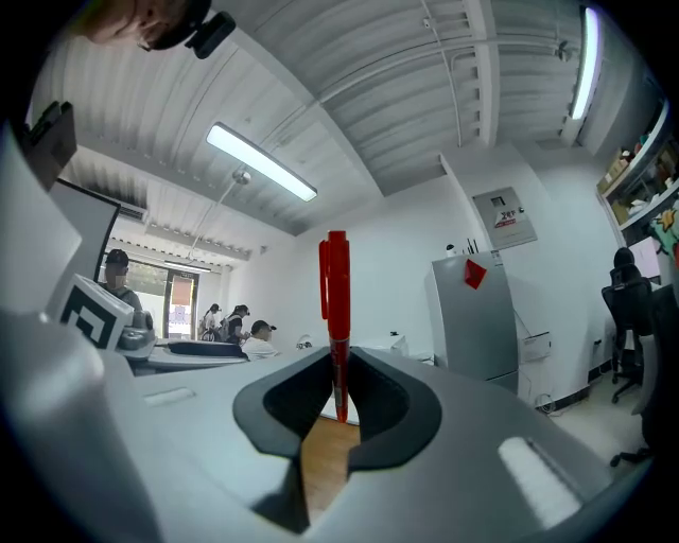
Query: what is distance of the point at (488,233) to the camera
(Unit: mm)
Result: 1068 mm
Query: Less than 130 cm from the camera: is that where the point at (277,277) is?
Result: no
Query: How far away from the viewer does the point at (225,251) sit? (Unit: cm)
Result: 327.1 cm
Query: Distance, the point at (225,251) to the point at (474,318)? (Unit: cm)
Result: 439.9 cm
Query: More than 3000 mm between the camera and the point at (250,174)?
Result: no
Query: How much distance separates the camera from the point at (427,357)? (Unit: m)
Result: 1.149 m
